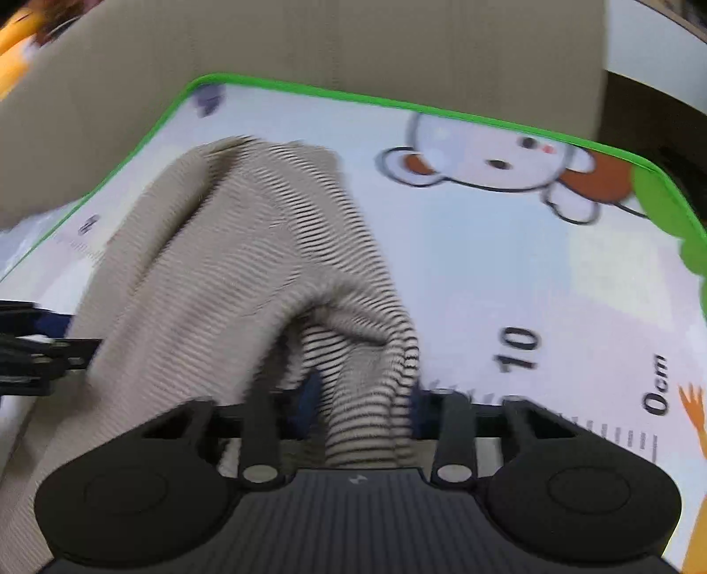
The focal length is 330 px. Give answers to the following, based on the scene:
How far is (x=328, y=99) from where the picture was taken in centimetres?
34.5

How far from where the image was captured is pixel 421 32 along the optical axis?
11.33 inches

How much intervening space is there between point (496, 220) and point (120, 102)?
1.829 ft

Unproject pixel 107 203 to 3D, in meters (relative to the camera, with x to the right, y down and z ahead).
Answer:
(-0.354, -0.141, 0.348)

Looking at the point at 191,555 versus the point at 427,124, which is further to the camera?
the point at 427,124

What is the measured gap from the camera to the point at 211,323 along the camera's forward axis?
141 mm

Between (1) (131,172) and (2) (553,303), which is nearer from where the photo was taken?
(2) (553,303)

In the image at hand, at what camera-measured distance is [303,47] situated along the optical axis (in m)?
0.313

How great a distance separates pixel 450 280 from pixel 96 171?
24.87 inches

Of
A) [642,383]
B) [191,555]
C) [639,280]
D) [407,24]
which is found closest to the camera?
[191,555]

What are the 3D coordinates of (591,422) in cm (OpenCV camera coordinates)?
(12.4, 6.4, 14.3)

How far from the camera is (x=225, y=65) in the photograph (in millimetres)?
327

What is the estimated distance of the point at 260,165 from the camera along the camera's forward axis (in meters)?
0.187

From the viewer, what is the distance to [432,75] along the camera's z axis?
32.7cm

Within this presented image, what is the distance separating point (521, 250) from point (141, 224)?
25.8 centimetres

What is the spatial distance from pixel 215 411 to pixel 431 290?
15.8 cm

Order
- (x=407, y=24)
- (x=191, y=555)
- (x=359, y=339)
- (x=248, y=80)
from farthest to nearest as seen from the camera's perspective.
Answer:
(x=248, y=80) > (x=407, y=24) > (x=359, y=339) > (x=191, y=555)

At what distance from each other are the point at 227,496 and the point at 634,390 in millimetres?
212

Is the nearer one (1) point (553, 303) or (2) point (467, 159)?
(1) point (553, 303)

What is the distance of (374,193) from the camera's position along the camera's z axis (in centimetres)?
28.2

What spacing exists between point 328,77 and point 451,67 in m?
0.150

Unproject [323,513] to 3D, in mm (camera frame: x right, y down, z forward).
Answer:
(-7, 35, 48)

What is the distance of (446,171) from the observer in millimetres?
292
